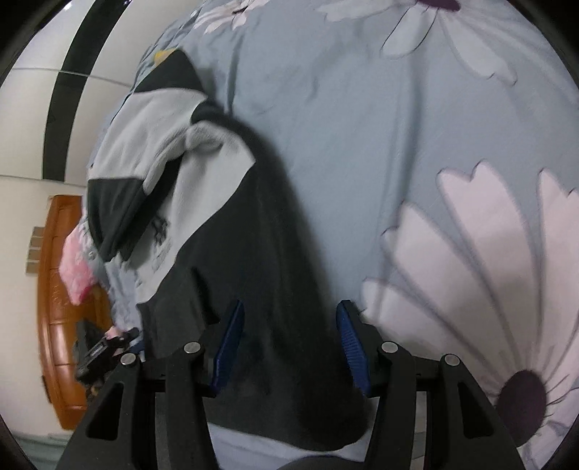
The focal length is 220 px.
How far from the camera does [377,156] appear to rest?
0.10 m

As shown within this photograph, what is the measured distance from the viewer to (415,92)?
8.4 cm

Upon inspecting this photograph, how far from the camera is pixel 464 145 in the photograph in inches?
2.78

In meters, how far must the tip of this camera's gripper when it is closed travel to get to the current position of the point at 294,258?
0.03

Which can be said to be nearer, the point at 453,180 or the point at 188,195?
the point at 453,180

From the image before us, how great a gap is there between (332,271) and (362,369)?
0.213ft

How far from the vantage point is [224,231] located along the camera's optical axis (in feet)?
0.53

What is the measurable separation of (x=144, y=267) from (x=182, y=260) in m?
0.19

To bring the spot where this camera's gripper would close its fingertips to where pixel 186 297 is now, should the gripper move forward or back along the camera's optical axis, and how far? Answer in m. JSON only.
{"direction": "forward", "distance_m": 0.053}

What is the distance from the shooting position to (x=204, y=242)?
174mm

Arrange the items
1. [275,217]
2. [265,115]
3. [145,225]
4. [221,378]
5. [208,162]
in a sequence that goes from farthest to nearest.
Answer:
[145,225] → [208,162] → [265,115] → [275,217] → [221,378]

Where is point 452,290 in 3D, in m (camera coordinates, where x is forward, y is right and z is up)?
(0.080, 0.075, -0.019)

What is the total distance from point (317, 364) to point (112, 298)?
3.285 feet

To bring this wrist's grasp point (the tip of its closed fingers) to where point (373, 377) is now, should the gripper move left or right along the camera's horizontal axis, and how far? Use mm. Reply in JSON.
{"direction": "right", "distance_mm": 28}

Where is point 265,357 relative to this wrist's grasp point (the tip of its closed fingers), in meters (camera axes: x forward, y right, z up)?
(0.000, -0.016, -0.033)

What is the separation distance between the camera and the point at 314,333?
0.397 feet

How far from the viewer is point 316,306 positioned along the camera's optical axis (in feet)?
0.41

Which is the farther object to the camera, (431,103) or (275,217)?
(275,217)

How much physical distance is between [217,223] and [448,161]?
0.16 metres

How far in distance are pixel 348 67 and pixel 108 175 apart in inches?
12.48

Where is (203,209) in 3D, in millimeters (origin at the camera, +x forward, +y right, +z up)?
(186, -75, 34)

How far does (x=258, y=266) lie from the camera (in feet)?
0.46

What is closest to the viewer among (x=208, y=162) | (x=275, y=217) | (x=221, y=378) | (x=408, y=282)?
(x=221, y=378)

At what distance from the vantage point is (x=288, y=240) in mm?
135

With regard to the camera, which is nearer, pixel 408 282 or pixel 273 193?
pixel 408 282

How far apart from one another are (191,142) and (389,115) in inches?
6.41

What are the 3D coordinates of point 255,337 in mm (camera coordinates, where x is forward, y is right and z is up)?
(135, -21, -58)
